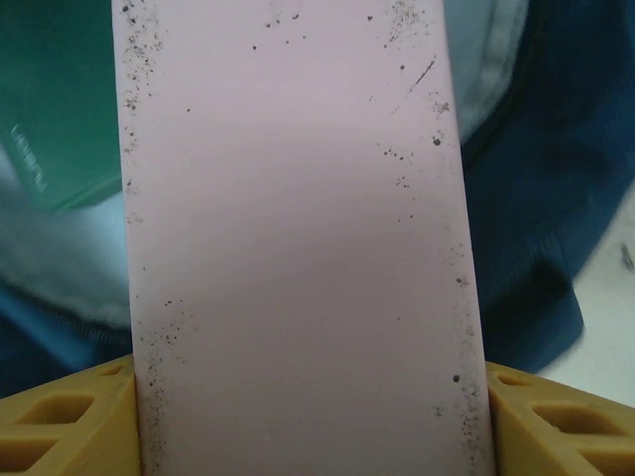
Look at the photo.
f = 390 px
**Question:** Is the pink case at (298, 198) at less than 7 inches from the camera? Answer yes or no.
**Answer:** Yes.

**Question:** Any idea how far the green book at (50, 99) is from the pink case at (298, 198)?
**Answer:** About 5.5 inches.

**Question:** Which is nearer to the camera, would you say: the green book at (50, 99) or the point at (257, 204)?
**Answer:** The point at (257, 204).

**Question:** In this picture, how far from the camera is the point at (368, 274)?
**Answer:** About 2.8 inches.

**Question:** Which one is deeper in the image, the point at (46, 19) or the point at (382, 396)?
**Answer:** The point at (46, 19).

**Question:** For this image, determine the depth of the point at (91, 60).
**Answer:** About 5.9 inches.

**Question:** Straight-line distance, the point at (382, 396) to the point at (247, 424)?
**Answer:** About 1.0 inches.

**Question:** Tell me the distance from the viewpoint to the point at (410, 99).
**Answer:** About 2.8 inches.

